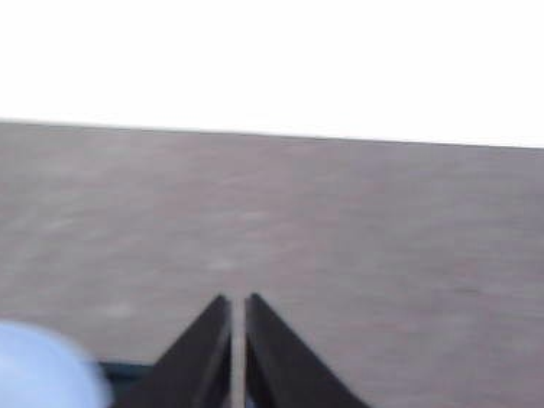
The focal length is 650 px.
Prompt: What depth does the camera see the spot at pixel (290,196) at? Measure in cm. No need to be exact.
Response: 62 centimetres from the camera.

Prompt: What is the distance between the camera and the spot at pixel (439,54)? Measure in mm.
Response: It's 697 millimetres away.

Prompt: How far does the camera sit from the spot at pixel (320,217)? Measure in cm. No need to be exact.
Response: The camera is 59 centimetres from the spot at pixel (320,217).

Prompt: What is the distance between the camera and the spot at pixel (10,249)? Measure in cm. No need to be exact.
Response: It's roughly 52 centimetres from the lens.

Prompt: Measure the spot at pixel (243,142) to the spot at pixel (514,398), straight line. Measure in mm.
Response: approx 405 millimetres

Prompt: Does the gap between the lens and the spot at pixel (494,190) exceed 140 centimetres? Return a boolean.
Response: False

